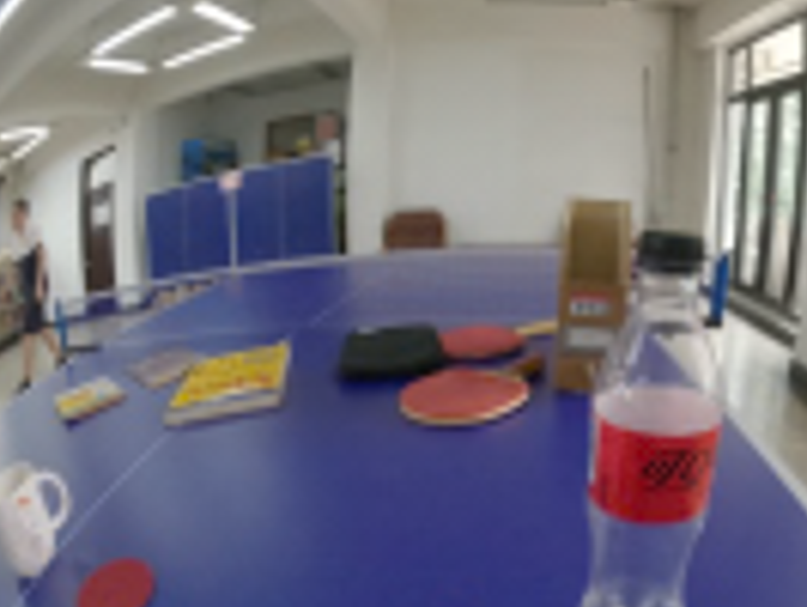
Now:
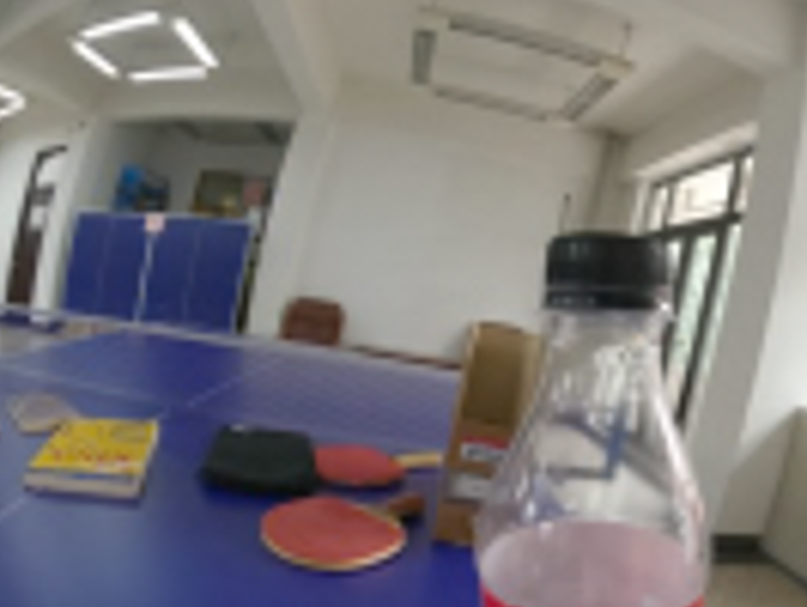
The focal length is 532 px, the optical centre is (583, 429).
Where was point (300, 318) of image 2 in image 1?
[401, 230]
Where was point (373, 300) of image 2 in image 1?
[472, 198]
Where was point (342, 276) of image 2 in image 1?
[436, 182]
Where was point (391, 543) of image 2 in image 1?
[518, 395]
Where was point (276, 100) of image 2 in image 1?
[325, 41]
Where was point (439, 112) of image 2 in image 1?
[497, 14]
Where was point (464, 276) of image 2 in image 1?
[557, 161]
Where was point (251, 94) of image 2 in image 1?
[298, 41]
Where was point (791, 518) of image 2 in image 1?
out of view
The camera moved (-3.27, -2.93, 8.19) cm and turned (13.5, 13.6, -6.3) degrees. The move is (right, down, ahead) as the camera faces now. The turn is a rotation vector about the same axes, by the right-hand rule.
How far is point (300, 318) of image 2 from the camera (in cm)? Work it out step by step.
In image 1: (401, 230)
Lens distortion: too large to triangulate
Estimated depth: about 508.8 cm
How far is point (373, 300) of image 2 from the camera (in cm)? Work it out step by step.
In image 1: (472, 198)
Lens distortion: too large to triangulate
Estimated depth: about 574.1 cm
